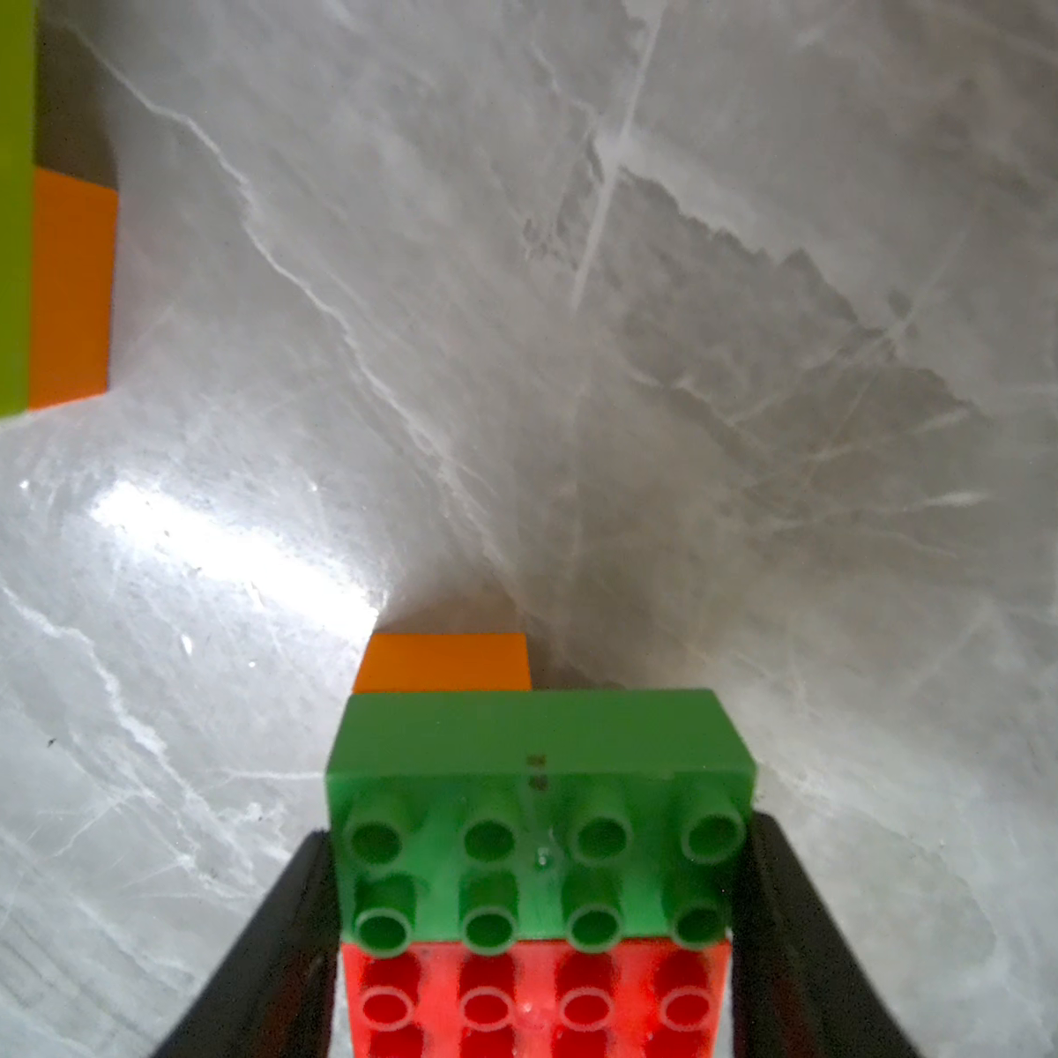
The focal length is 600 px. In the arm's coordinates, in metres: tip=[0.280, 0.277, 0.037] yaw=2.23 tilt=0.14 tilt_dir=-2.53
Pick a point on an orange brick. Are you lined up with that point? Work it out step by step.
Orange brick: at (441, 662)
Going straight down, the gripper lands at: (491, 865)
Offset right in the image ≈ -0.009 m
Offset up in the image ≈ 0.020 m
Image right, in the arm's axes = (cos(yaw), sin(yaw)) = (cos(2.23), sin(2.23)) = (-0.612, 0.790)
Image up, in the arm's axes = (-sin(yaw), cos(yaw)) = (-0.790, -0.612)
Move = offset right · image right + offset up · image up = -0.009 · (-0.612, 0.790) + 0.020 · (-0.790, -0.612) = (-0.010, -0.019) m
Goal = tip + move = (0.280, 0.277) + (-0.010, -0.019) = (0.270, 0.258) m
Distance to move = √((-0.010)² + (-0.019)²) = 0.021 m
Lined up (within 0.02 m)? 0.021 ≥ 0.02, so no
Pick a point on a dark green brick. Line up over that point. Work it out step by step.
Dark green brick: at (524, 752)
Going straight down, the gripper lands at: (491, 865)
Offset right in the image ≈ 0.005 m
Offset up in the image ≈ 0.020 m
Image right, in the arm's axes = (cos(yaw), sin(yaw)) = (cos(2.23), sin(2.23)) = (-0.612, 0.790)
Image up, in the arm's axes = (-sin(yaw), cos(yaw)) = (-0.790, -0.612)
Move = offset right · image right + offset up · image up = 0.005 · (-0.612, 0.790) + 0.020 · (-0.790, -0.612) = (-0.019, -0.008) m
Goal = tip + move = (0.280, 0.277) + (-0.019, -0.008) = (0.261, 0.269) m
Distance to move = √((-0.019)² + (-0.008)²) = 0.021 m
Lined up already (within 0.02 m)? 0.021 ≥ 0.02, so no
